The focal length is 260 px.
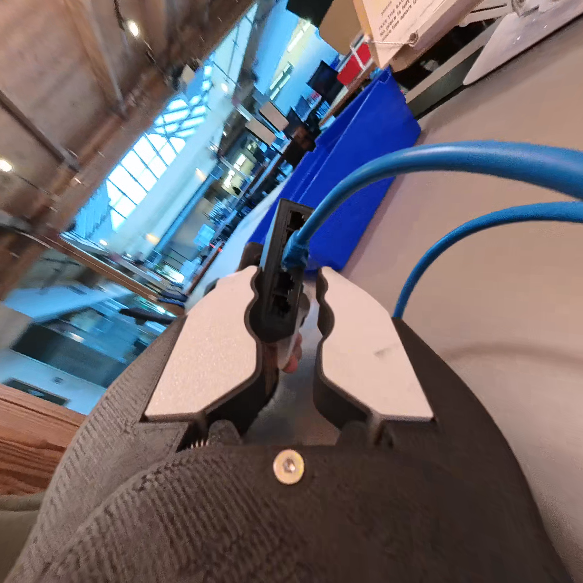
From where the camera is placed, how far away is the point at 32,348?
4465mm

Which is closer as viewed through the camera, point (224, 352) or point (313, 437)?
point (224, 352)

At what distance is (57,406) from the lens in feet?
2.354

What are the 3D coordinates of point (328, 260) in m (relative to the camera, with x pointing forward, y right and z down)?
(0.338, 0.048, -0.041)

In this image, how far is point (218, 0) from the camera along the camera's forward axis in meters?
4.762

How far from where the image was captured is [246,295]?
0.343 ft

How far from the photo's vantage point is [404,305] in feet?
0.567

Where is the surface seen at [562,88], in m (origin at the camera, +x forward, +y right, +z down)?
(0.219, 0.231, -0.174)

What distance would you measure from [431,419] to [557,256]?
0.517 ft

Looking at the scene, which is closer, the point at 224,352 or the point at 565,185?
the point at 565,185

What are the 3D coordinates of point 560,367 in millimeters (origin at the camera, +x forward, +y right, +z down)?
(124, 126, 35)

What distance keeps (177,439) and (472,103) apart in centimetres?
45.7

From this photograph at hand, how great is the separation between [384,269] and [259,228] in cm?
29.6

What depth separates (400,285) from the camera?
0.243 metres

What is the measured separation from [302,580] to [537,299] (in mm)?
178

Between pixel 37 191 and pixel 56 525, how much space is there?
19.573 ft

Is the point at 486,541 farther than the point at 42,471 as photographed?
No

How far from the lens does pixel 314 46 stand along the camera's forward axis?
4849 millimetres

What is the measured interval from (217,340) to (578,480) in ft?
0.481

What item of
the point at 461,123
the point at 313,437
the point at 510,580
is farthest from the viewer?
the point at 461,123

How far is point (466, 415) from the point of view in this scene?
0.064 meters

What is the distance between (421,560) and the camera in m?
0.041

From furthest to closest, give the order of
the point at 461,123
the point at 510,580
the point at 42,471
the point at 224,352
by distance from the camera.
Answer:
the point at 42,471 > the point at 461,123 > the point at 224,352 > the point at 510,580
